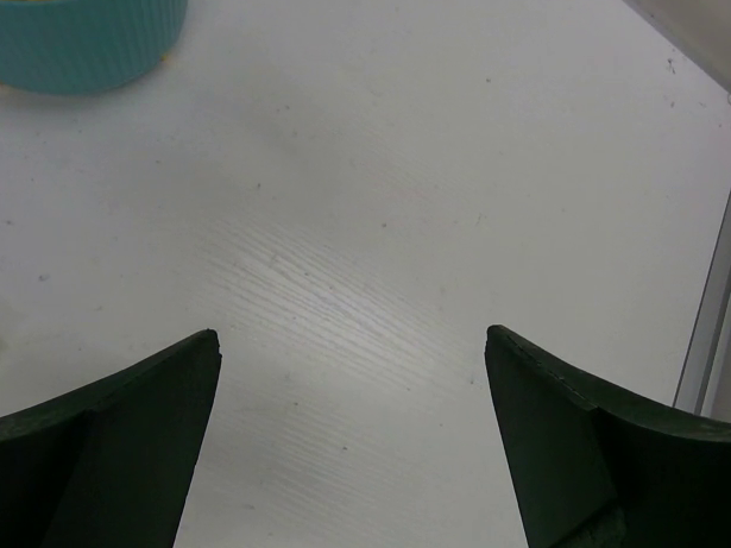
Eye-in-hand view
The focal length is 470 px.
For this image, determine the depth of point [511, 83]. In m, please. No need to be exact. Point [511, 83] sits about 0.38 m away.
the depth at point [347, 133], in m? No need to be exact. Depth: 0.32 m.
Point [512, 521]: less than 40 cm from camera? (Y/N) Y
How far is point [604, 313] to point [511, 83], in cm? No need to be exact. It comes to 20 cm.
